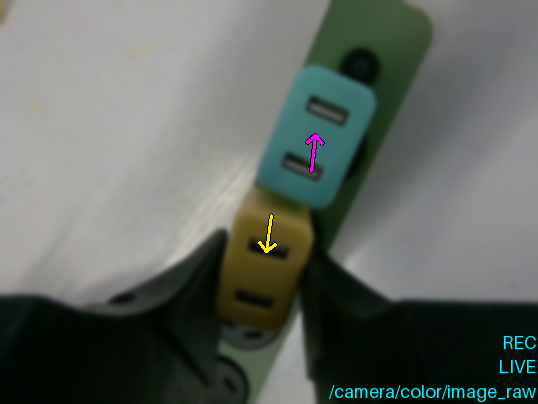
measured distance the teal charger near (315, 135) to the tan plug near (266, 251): 0.040m.
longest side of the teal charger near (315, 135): 0.037m.
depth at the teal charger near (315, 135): 0.092m.
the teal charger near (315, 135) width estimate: 0.023m.
